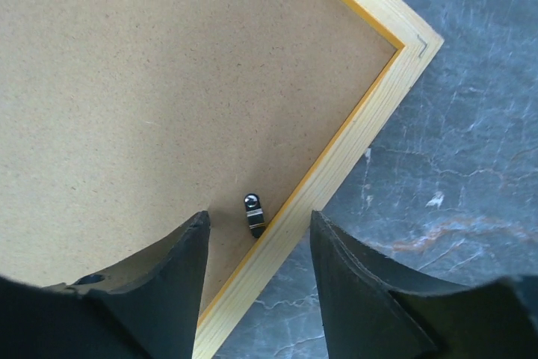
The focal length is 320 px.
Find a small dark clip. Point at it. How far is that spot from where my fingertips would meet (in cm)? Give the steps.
Where the fingertips would meet: pixel (258, 218), depth ≈ 14.9 cm
Small dark clip: pixel (252, 212), depth ≈ 16.3 cm
Forward = object depth - fingertip depth = 16.3 - 14.9 = 1.4 cm
Right of the fingertips ≈ -0.3 cm
Down from the fingertips ≈ -0.1 cm
Distance = √(forward² + right² + down²) = √(1.4² + (-0.3)² + (-0.1)²) = 1.4 cm
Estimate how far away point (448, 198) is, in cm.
17.7
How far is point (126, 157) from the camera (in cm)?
15.8
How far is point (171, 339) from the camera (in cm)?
9.0
